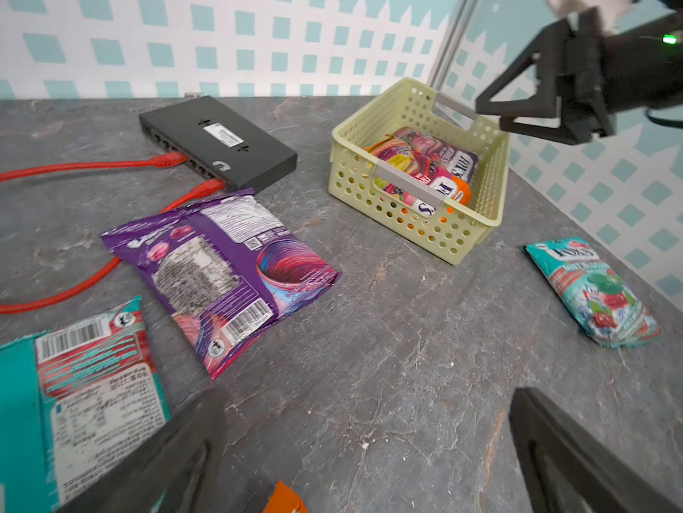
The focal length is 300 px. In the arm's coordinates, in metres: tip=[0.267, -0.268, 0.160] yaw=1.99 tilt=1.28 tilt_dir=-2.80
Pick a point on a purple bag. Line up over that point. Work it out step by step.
Purple bag: at (227, 269)
Where the gripper would land: (305, 488)
Error right in the picture ≈ -0.091 m
Error up in the picture ≈ 0.133 m
Picture right, in the arm's axes = (cos(yaw), sin(yaw)) = (cos(1.99), sin(1.99)) = (-0.407, 0.913)
Picture up, in the arm's axes = (-sin(yaw), cos(yaw)) = (-0.913, -0.407)
Move = error right × picture right + error up × picture up = -0.091 × (-0.407, 0.913) + 0.133 × (-0.913, -0.407) = (-0.084, -0.137) m
Goal = tip + move = (0.267, -0.268) + (-0.084, -0.137) = (0.183, -0.405) m
Length of the move = √((-0.084)² + (-0.137)²) = 0.161 m
Lined up to begin with (within 0.02 m)? 0.161 ≥ 0.02, so no
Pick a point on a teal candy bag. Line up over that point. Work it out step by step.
Teal candy bag: at (606, 307)
Where the gripper would land: (305, 488)
Error right in the picture ≈ 0.345 m
Error up in the picture ≈ 0.175 m
Picture right, in the arm's axes = (cos(yaw), sin(yaw)) = (cos(1.99), sin(1.99)) = (-0.407, 0.913)
Picture up, in the arm's axes = (-sin(yaw), cos(yaw)) = (-0.913, -0.407)
Move = error right × picture right + error up × picture up = 0.345 × (-0.407, 0.913) + 0.175 × (-0.913, -0.407) = (-0.300, 0.244) m
Goal = tip + move = (0.267, -0.268) + (-0.300, 0.244) = (-0.033, -0.024) m
Length of the move = √((-0.300)² + 0.244²) = 0.387 m
Lined up to begin with (within 0.02 m)? 0.387 ≥ 0.02, so no
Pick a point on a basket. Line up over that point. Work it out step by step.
Basket: at (459, 224)
Where the gripper would land: (305, 488)
Error right in the picture ≈ 0.134 m
Error up in the picture ≈ 0.216 m
Picture right, in the arm's axes = (cos(yaw), sin(yaw)) = (cos(1.99), sin(1.99)) = (-0.407, 0.913)
Picture up, in the arm's axes = (-sin(yaw), cos(yaw)) = (-0.913, -0.407)
Move = error right × picture right + error up × picture up = 0.134 × (-0.407, 0.913) + 0.216 × (-0.913, -0.407) = (-0.252, 0.034) m
Goal = tip + move = (0.267, -0.268) + (-0.252, 0.034) = (0.015, -0.234) m
Length of the move = √((-0.252)² + 0.034²) = 0.254 m
Lined up to begin with (within 0.02 m)? 0.254 ≥ 0.02, so no
